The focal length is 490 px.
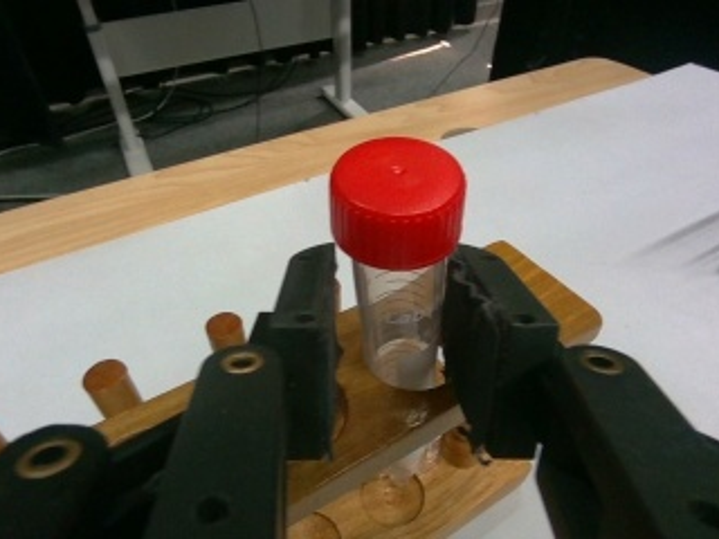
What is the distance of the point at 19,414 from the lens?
0.19 metres

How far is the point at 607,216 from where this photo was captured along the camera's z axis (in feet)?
0.95

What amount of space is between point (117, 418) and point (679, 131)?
1.377 feet

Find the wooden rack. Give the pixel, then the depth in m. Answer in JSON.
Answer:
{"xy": [565, 306], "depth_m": 0.119}

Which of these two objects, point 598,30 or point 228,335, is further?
point 598,30

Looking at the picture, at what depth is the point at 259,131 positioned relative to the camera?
165.7cm

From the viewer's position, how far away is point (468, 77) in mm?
1990

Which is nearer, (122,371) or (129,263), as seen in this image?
(122,371)

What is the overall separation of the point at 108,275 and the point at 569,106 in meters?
0.36

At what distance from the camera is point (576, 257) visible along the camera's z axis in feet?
0.86

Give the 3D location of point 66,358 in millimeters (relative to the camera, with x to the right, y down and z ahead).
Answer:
(-129, 39, 210)

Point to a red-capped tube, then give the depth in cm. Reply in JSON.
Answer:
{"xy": [398, 259], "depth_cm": 6.7}

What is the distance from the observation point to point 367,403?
0.324 ft

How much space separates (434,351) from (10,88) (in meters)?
1.57

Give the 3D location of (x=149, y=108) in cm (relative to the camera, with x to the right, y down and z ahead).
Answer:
(-76.6, -58.6, 175.1)

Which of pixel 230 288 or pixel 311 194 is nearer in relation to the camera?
pixel 230 288

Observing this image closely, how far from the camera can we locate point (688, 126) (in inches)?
14.65

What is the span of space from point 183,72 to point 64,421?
6.561 ft

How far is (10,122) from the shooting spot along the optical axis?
1337 mm
